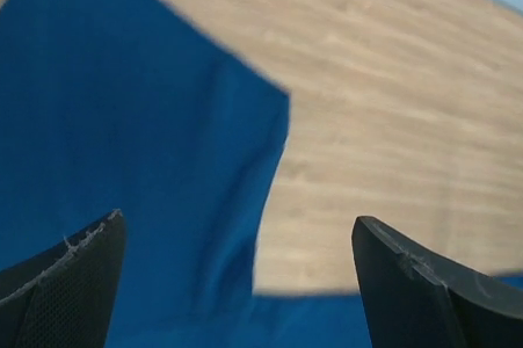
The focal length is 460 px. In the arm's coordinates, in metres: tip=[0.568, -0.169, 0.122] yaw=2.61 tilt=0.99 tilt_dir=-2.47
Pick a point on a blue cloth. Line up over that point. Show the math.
Blue cloth: at (87, 104)
Going straight down, the gripper lands at: (149, 206)
Offset right in the picture: about -0.032 m
Offset up in the picture: about 0.051 m
Picture right, in the arm's axes = (cos(yaw), sin(yaw)) = (cos(2.61), sin(2.61)) = (-0.862, 0.507)
Picture up, in the arm's axes = (-sin(yaw), cos(yaw)) = (-0.507, -0.862)
Move = offset right * picture right + offset up * picture up = -0.032 * (-0.862, 0.507) + 0.051 * (-0.507, -0.862) = (0.002, -0.060) m
New position = tip + move = (0.568, -0.169) + (0.002, -0.060) = (0.570, -0.229) m
Distance to move = sqrt(0.002^2 + (-0.060)^2) = 0.060 m
Lined up to begin with (within 0.02 m)? 0.060 >= 0.02, so no
